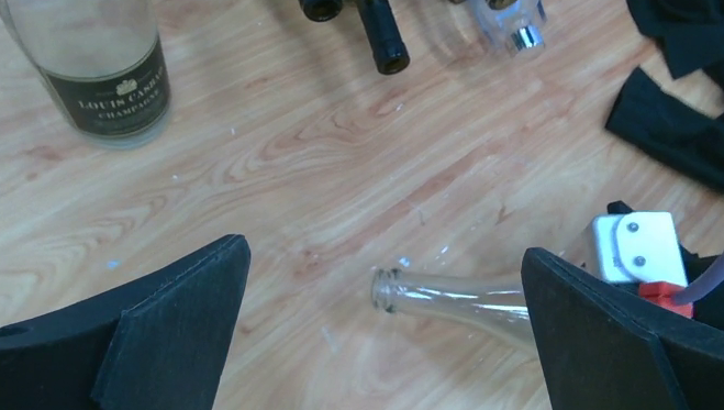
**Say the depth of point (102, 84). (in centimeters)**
31.1

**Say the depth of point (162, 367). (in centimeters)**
9.9

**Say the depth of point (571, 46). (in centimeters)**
57.5

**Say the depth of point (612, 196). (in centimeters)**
50.6

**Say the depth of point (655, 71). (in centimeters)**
59.6

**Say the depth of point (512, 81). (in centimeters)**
53.0

